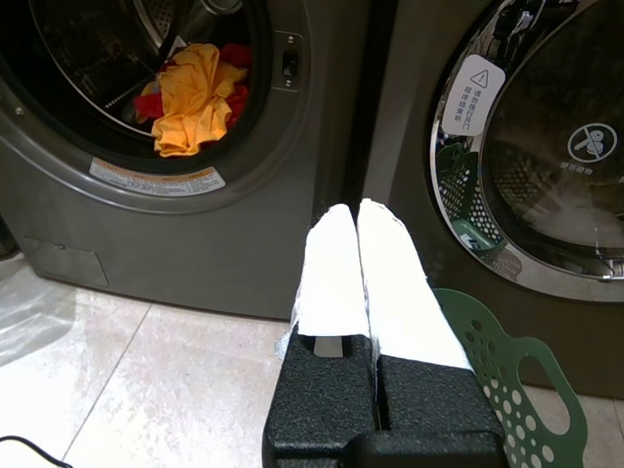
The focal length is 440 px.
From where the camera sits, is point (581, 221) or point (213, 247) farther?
point (213, 247)

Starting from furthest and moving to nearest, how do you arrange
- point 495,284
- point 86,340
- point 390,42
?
point 86,340 > point 495,284 > point 390,42

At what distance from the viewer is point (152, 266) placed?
894 millimetres

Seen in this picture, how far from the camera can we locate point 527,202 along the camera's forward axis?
625 mm

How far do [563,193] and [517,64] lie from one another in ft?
0.675

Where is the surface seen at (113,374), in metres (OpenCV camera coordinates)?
(-0.390, 0.275, 0.868)

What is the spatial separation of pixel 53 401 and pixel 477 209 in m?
0.817

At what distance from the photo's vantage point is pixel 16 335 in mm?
911

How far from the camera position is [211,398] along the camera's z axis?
0.848 m

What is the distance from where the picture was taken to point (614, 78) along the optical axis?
1.599ft

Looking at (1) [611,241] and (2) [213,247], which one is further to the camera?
(2) [213,247]

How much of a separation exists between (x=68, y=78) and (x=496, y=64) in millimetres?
713

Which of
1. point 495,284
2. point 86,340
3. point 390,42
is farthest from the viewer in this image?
point 86,340

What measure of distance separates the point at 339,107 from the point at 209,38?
610mm

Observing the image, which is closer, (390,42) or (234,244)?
(390,42)

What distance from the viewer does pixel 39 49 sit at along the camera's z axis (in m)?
0.743

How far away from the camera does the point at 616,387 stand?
0.862 meters

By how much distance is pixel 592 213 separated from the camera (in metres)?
0.614

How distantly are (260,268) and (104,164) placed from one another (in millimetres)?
333

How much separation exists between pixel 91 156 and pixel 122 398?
450mm

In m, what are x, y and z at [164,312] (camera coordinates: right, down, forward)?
(-0.325, 0.171, 0.977)

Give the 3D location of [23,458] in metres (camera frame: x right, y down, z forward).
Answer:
(-0.491, 0.380, 0.751)

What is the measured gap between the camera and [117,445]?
77.6 centimetres
